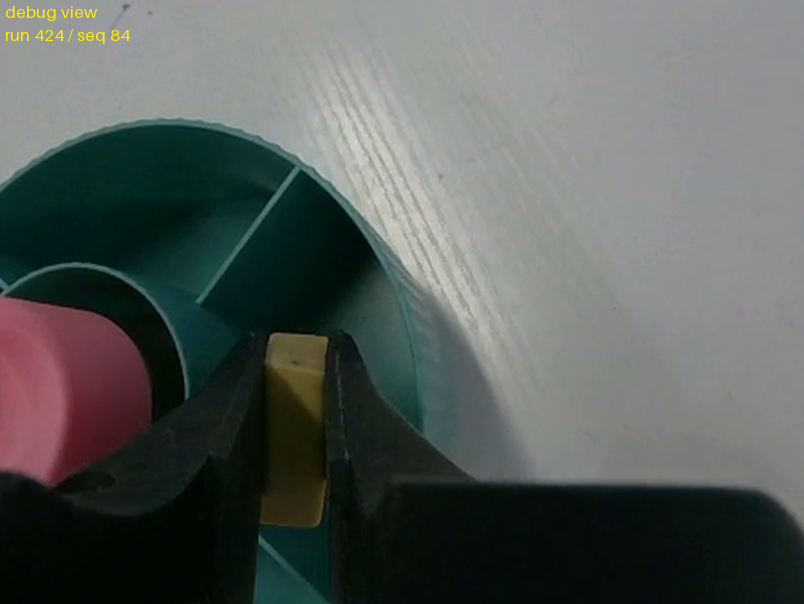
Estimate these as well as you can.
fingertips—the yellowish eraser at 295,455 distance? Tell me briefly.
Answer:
Close to 3 centimeters.
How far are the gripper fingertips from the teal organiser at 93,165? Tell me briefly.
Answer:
roughly 9 centimeters
